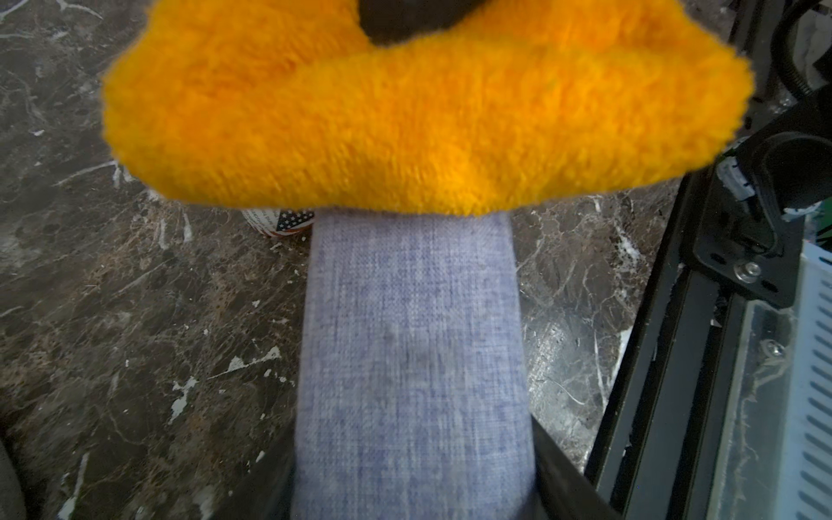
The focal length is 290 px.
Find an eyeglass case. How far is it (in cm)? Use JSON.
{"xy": [412, 360], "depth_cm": 6.8}
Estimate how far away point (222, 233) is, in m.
0.213
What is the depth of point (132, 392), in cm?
17.5
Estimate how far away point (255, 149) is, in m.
0.061
